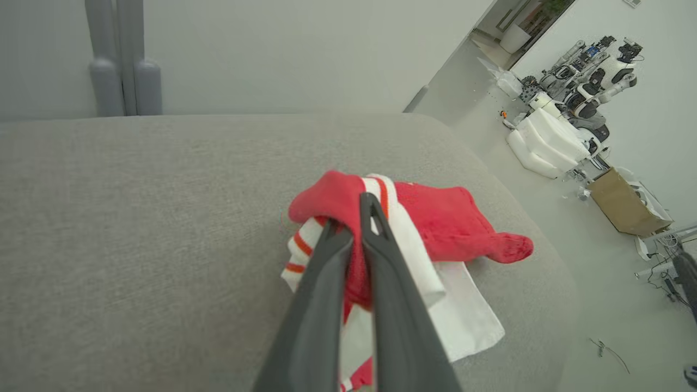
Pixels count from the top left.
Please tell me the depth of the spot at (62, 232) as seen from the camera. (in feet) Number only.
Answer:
0.6
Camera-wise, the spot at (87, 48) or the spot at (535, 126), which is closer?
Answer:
spot at (87, 48)
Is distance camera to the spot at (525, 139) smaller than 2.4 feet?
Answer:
No
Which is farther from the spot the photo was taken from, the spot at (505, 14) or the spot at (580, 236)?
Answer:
spot at (505, 14)
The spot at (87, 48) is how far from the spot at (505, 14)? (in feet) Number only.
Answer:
16.4
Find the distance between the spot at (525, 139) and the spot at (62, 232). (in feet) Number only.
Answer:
6.7
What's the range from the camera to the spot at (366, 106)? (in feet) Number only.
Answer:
3.2
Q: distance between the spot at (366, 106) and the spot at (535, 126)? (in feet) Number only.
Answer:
4.2
